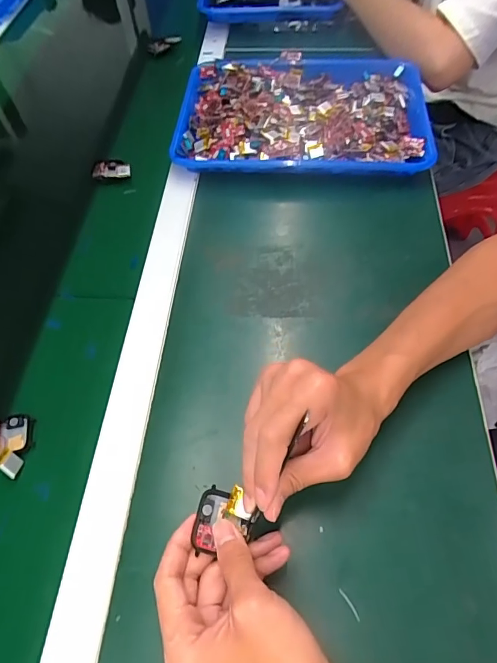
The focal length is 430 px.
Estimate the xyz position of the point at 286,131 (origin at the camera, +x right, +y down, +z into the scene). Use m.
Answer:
(0.047, -0.252, 0.553)

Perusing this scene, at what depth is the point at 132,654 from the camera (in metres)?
0.294

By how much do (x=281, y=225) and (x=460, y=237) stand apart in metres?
1.189

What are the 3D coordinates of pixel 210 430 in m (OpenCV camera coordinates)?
(-0.034, 0.089, 0.382)

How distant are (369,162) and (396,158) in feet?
0.122

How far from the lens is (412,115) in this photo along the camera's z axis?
1.971 ft

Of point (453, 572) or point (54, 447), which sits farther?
point (54, 447)

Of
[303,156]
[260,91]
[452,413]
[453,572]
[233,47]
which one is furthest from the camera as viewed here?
[233,47]

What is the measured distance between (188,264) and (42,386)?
0.646 feet

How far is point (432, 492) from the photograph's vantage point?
0.343 m

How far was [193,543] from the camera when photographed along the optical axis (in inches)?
11.65

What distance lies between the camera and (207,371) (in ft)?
1.363

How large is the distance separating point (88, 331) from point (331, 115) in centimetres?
41.9

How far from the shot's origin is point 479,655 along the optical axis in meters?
0.283

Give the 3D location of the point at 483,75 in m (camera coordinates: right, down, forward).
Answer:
(0.404, -0.440, 0.766)

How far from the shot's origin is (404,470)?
0.352 m

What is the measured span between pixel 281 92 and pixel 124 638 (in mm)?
662

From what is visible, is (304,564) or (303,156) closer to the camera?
(304,564)

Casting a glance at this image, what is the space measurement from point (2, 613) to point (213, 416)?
0.728 ft

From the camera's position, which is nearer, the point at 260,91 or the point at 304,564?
the point at 304,564

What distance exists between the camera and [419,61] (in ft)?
2.180

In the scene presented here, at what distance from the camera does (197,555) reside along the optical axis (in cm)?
29.4

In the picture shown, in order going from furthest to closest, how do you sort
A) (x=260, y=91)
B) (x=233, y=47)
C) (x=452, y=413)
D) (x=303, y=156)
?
1. (x=233, y=47)
2. (x=260, y=91)
3. (x=303, y=156)
4. (x=452, y=413)
